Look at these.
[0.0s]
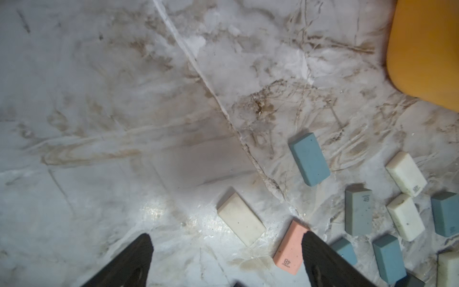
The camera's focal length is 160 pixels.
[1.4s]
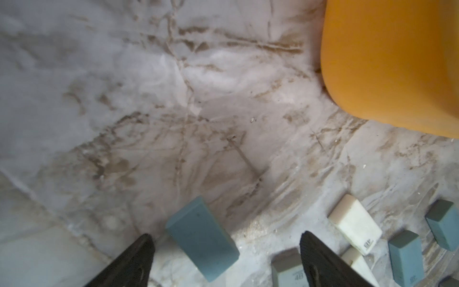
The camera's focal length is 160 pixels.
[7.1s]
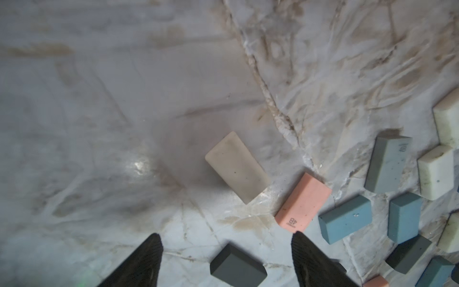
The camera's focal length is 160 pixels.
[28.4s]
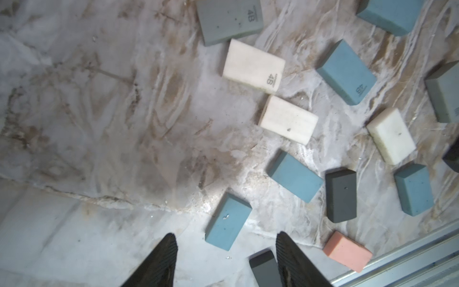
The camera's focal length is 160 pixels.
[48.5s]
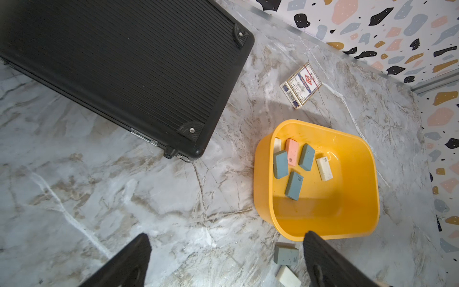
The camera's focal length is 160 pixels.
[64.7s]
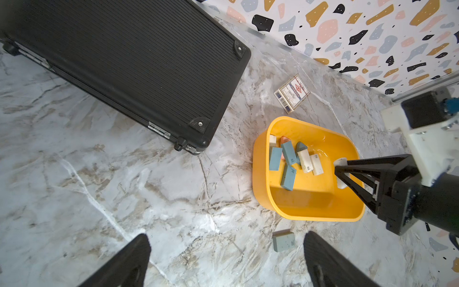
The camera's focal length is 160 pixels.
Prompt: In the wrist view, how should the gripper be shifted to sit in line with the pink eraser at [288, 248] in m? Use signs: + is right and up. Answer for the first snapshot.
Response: (0.061, -0.066)

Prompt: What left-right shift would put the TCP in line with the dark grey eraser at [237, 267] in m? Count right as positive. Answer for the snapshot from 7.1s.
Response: 0.008

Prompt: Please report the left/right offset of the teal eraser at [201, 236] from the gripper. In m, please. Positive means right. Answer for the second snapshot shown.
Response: -0.015

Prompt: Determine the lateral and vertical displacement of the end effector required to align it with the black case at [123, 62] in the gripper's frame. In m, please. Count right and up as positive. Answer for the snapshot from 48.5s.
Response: (-0.112, 0.087)

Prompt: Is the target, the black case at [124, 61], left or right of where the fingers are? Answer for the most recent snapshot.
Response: left

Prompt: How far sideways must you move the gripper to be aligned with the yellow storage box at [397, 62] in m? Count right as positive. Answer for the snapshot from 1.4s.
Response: 0.069

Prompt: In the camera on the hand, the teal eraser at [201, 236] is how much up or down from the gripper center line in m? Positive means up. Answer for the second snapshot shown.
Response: 0.004

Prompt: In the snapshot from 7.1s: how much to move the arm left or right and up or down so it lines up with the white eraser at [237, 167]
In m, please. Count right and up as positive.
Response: (0.007, 0.029)

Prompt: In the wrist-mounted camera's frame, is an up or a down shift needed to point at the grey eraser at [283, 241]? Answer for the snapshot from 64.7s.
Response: down

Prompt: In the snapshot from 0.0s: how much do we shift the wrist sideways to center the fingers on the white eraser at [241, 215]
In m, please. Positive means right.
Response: 0.014

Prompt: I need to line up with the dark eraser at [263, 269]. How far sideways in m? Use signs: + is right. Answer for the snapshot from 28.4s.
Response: 0.034

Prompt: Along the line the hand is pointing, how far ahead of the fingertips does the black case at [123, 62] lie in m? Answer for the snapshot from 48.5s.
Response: 0.135

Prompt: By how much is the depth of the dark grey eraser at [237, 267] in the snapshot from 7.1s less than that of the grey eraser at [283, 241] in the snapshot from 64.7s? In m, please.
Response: 0.168

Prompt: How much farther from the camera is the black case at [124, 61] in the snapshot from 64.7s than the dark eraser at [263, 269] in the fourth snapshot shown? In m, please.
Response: 0.052

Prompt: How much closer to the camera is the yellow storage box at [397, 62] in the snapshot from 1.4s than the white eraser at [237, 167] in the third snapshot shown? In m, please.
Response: 0.041

